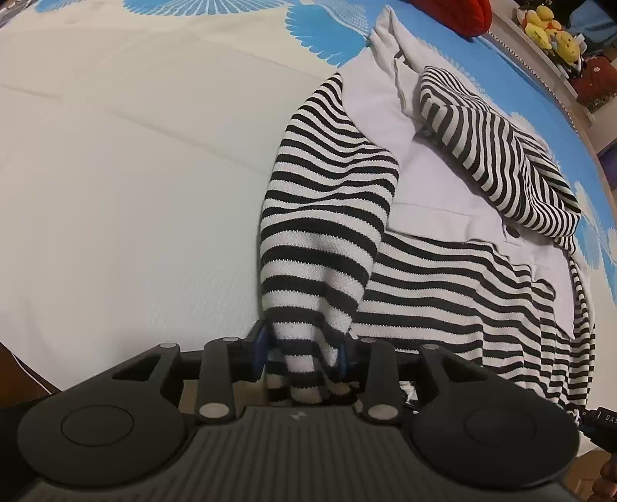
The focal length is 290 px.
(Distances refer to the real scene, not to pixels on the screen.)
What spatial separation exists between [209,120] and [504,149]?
27.9 centimetres

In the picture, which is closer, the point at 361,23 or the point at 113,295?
the point at 113,295

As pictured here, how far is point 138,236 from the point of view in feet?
0.47

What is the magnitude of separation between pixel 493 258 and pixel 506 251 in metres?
0.04

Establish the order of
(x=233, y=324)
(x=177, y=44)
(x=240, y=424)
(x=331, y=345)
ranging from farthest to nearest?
(x=177, y=44) → (x=233, y=324) → (x=331, y=345) → (x=240, y=424)

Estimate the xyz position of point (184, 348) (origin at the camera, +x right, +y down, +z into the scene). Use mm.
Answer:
(-62, 46, 136)

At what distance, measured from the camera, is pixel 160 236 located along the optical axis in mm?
148

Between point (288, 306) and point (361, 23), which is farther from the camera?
point (361, 23)

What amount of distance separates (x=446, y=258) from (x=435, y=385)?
0.435 ft

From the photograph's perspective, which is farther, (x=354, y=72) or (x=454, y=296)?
(x=354, y=72)

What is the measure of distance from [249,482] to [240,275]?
12.3 cm

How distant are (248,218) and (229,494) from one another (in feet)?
0.48

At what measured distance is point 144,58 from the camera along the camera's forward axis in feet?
0.58

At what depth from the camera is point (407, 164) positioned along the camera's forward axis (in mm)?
205

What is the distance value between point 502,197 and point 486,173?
3.0 centimetres

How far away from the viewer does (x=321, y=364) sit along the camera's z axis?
0.12 meters

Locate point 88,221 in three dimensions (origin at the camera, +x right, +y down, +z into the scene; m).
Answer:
(-0.129, -0.023, 0.135)

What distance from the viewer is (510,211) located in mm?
226

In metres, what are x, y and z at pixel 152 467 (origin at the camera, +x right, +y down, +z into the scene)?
(-0.029, 0.040, 0.039)

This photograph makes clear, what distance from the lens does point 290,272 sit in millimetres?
136

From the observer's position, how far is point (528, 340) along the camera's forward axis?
0.19 meters

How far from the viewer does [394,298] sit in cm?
15.8

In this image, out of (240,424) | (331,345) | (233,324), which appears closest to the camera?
(240,424)
